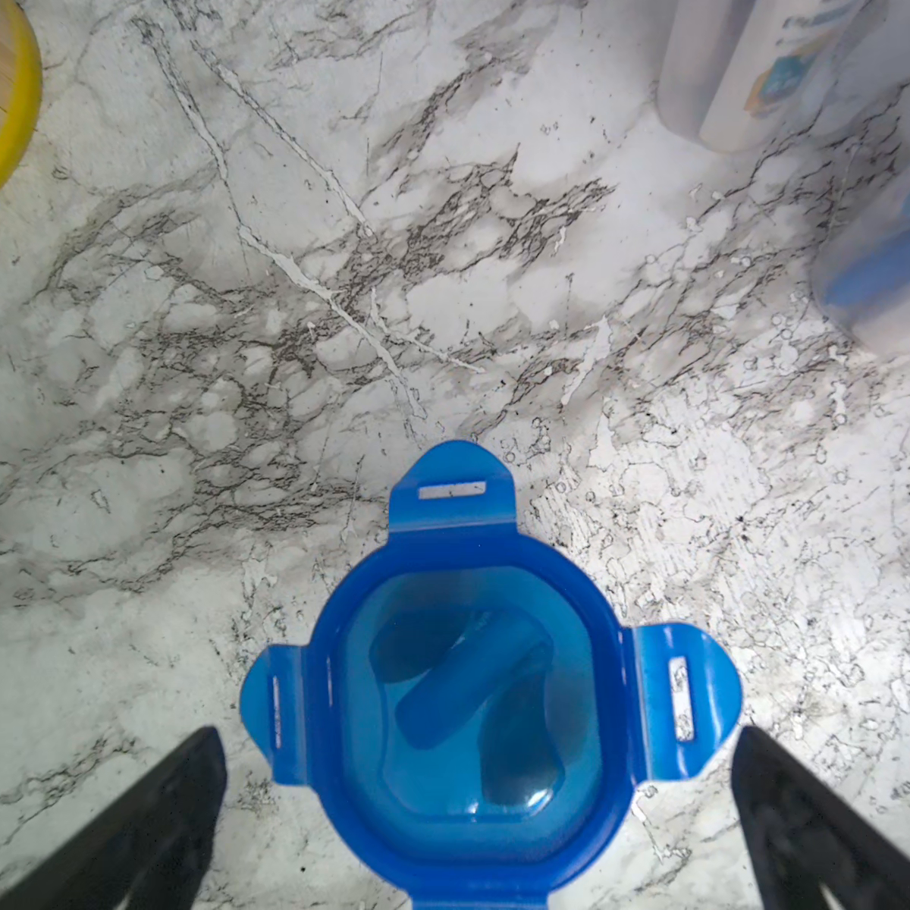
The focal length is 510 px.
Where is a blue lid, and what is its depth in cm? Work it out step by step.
Position in the image: (472, 718)
Edge pixels: (359, 854), (589, 579)
Span in the image = sqrt((589 - 359)**2 + (854 - 579)**2) = 359 px
Real span ~ 7.8 cm
Distance from the camera = focal length * real span / span in the image = 510 * 7.8 / 359 = 11.1 cm
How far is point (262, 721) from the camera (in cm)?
11.8
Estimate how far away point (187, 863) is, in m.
0.084
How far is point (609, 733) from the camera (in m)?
0.108
